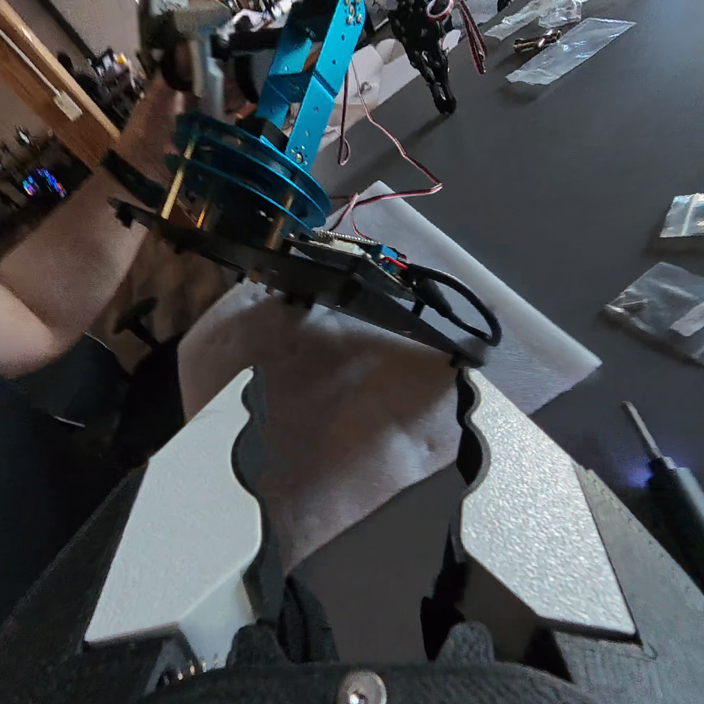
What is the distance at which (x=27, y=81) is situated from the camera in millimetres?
2805

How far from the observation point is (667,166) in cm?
28.2

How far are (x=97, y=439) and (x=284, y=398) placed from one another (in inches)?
52.29

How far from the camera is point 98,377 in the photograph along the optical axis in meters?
1.572

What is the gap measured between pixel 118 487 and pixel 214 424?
0.025m

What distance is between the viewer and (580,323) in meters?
0.240

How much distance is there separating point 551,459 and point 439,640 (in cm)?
13.4

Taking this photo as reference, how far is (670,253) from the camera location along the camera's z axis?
240mm

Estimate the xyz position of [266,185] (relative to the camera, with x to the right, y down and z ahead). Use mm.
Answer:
(-58, -110, 310)

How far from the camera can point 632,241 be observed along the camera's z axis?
258 mm

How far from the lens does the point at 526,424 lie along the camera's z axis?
10.0 centimetres

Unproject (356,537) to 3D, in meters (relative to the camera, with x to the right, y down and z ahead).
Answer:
(0.003, 0.105, 0.222)

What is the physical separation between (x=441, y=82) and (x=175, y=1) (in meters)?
0.270

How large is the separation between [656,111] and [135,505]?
407 millimetres

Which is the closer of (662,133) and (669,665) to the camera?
(669,665)

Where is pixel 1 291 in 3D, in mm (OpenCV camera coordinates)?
(-342, -53, 436)

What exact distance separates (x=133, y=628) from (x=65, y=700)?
0.010 metres

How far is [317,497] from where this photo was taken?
0.818 ft

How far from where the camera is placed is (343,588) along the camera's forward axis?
0.207m
